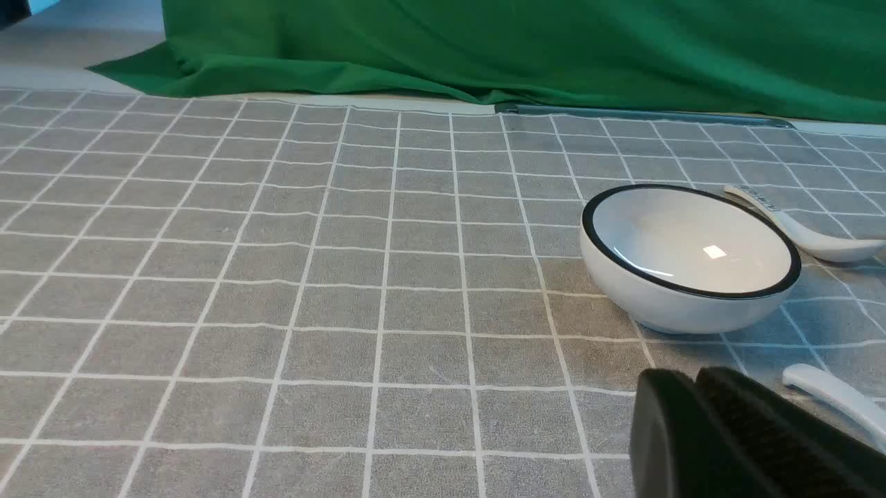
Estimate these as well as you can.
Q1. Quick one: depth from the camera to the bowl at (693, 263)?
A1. 37.5 cm

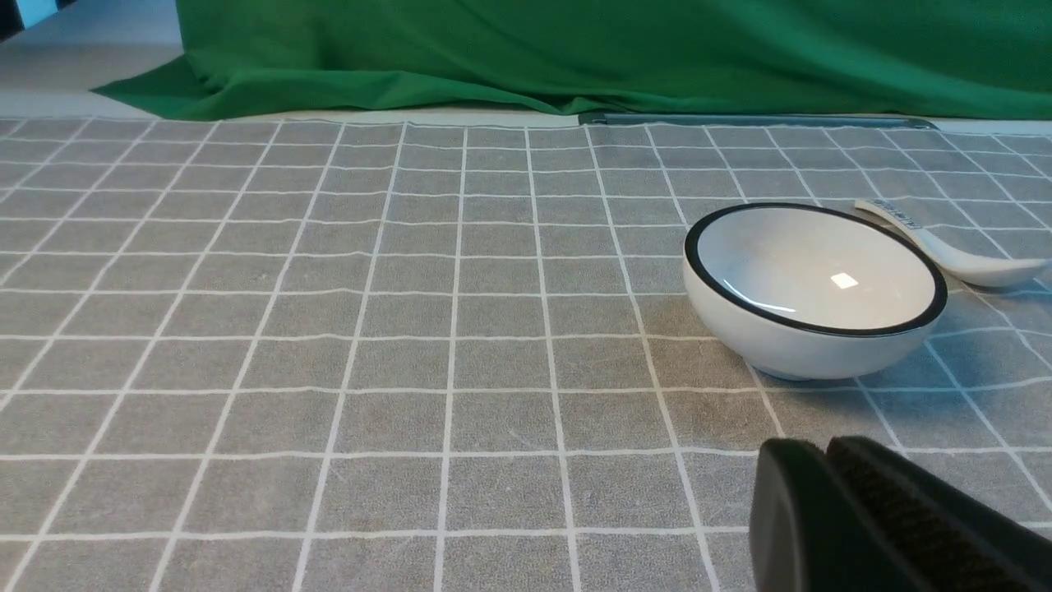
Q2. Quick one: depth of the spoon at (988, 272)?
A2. 41.8 cm

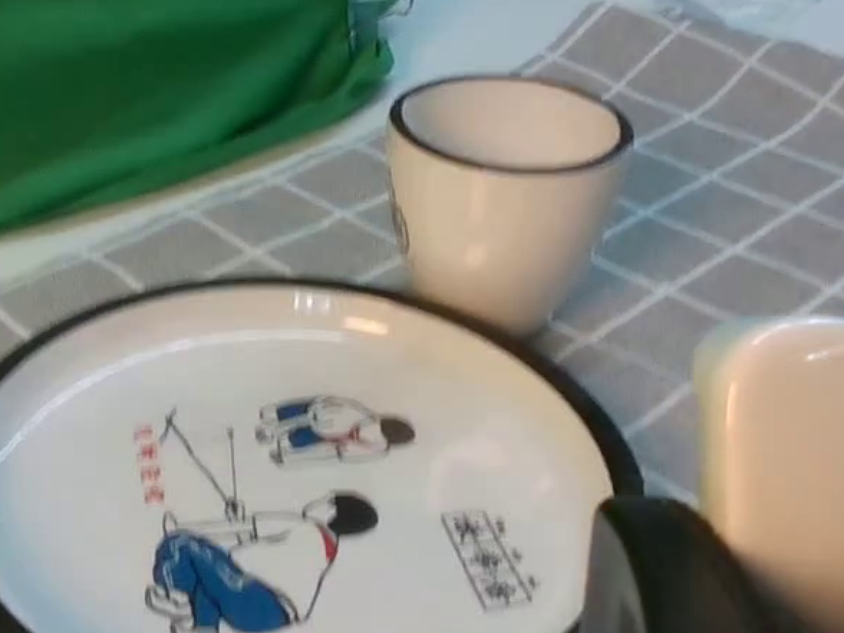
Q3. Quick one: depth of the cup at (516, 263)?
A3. 42.0 cm

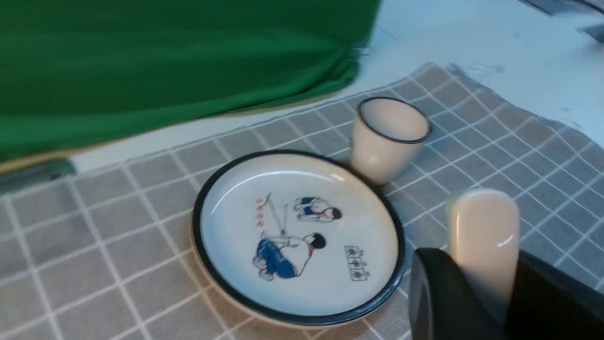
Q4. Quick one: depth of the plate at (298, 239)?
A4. 38.8 cm

